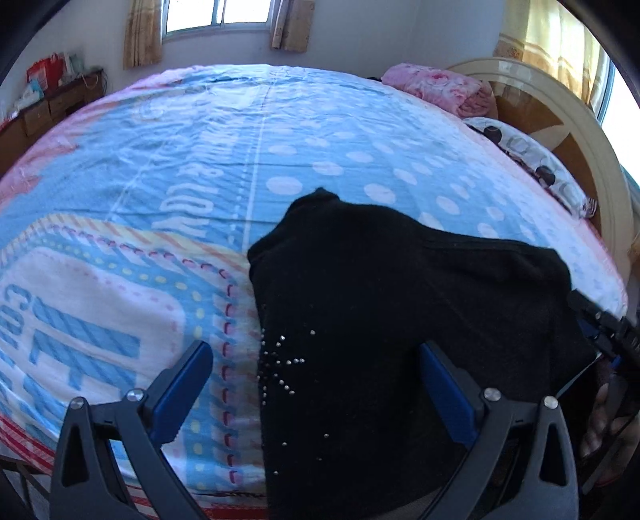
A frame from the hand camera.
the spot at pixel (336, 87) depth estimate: 58.2 cm
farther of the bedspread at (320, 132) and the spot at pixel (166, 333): The bedspread at (320, 132)
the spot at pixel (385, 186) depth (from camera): 22.8 cm
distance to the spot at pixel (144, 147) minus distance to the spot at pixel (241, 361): 10.3 cm
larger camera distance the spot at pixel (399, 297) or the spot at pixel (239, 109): The spot at pixel (239, 109)
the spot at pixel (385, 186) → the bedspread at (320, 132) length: 13.8 cm
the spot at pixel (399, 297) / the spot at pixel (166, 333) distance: 12.3 cm
